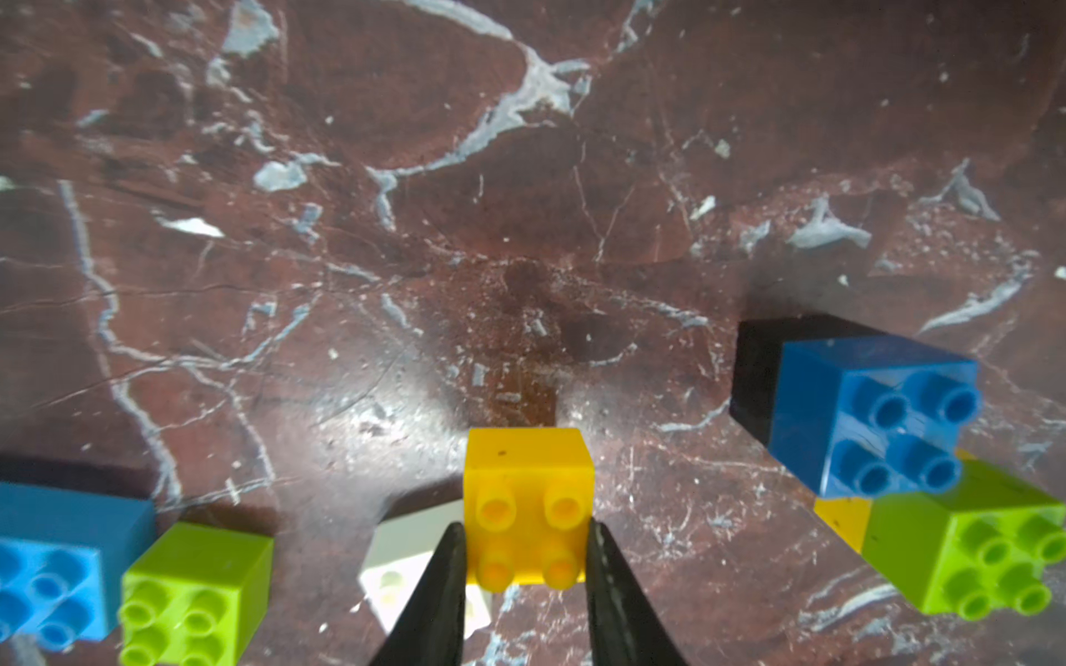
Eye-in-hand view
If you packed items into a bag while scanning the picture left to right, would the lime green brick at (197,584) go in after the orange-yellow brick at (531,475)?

No

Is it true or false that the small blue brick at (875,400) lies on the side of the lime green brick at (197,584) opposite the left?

True

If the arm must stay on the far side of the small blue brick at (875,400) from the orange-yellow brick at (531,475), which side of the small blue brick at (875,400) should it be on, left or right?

Right

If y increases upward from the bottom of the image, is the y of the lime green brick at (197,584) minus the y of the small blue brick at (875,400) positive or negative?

Negative

